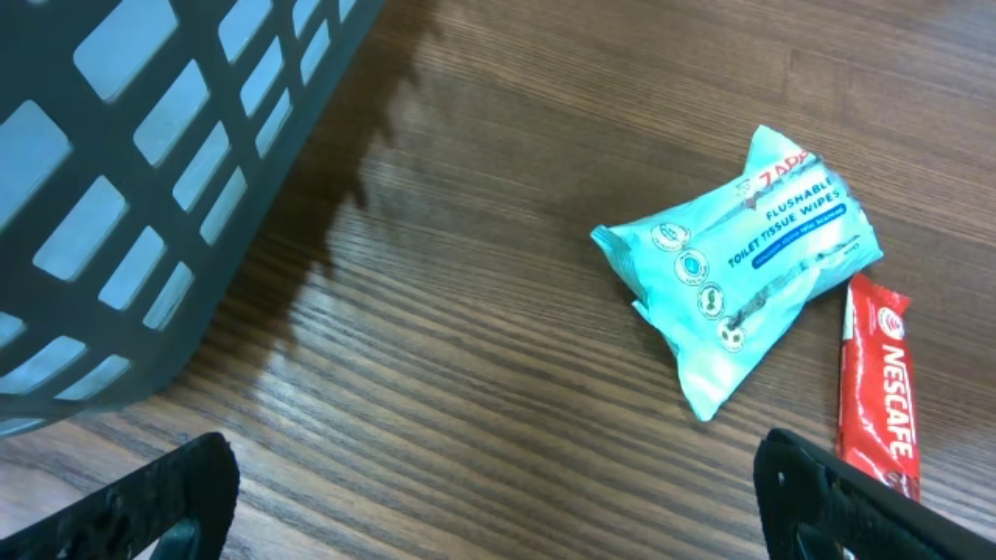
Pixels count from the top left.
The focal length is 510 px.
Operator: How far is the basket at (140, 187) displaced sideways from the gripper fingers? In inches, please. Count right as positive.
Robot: -3.4
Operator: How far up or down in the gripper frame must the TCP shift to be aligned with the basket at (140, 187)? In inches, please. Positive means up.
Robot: 1.6
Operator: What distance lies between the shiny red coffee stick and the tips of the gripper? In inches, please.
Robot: 7.7
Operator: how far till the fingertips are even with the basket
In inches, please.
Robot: 1.8
